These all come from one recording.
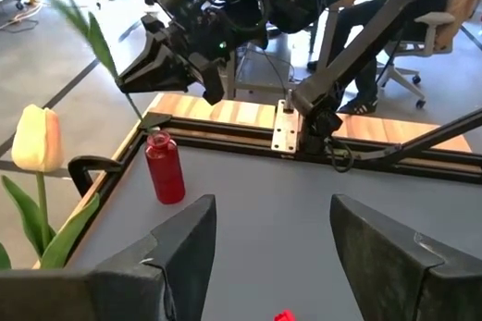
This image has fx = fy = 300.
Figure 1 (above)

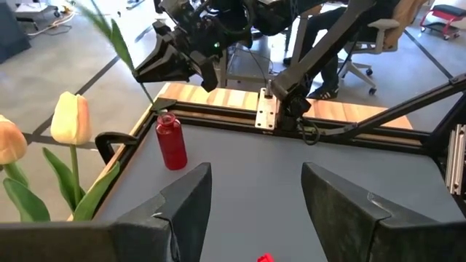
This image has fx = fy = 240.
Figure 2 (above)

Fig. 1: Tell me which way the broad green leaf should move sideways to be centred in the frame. right
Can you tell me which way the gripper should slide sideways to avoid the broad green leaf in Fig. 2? right
